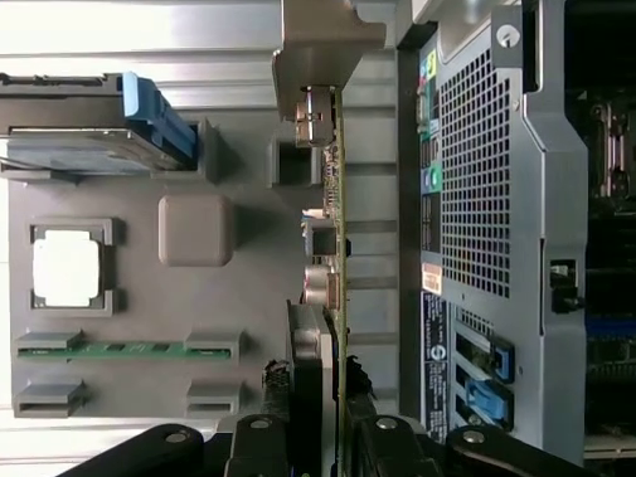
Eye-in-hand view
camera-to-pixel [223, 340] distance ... 31.8 centimeters.
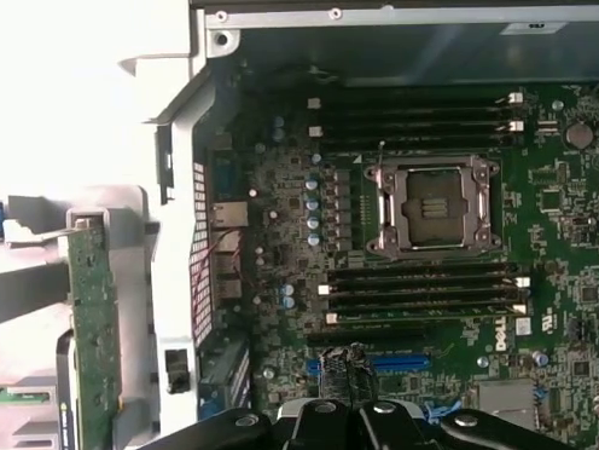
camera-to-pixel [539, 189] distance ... 35.4 centimeters.
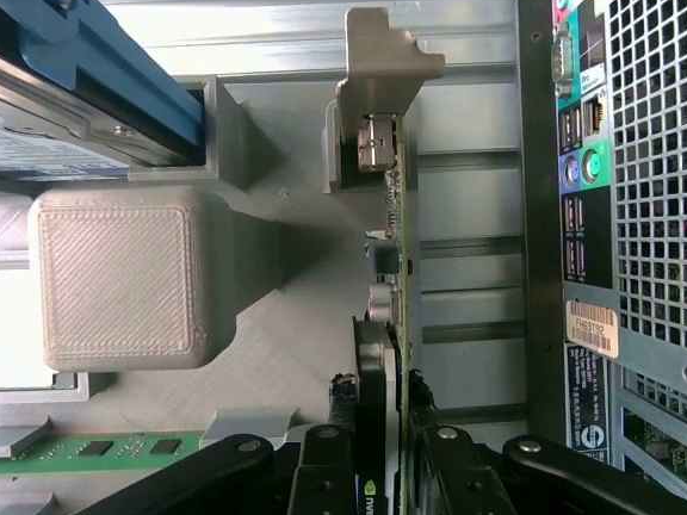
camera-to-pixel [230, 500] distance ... 9.3 centimeters.
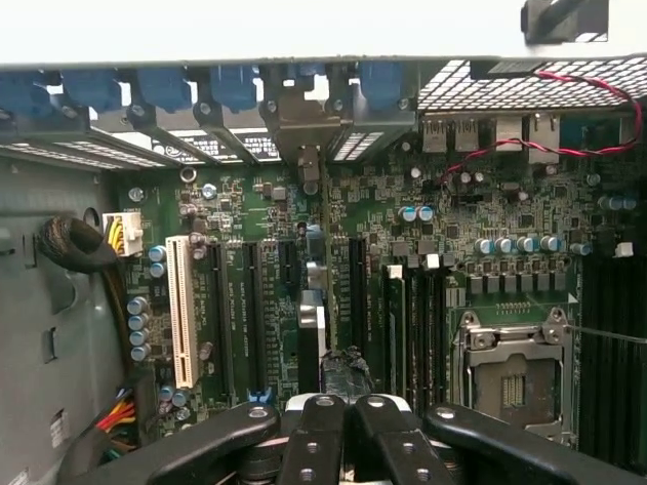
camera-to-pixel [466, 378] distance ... 24.5 centimeters.
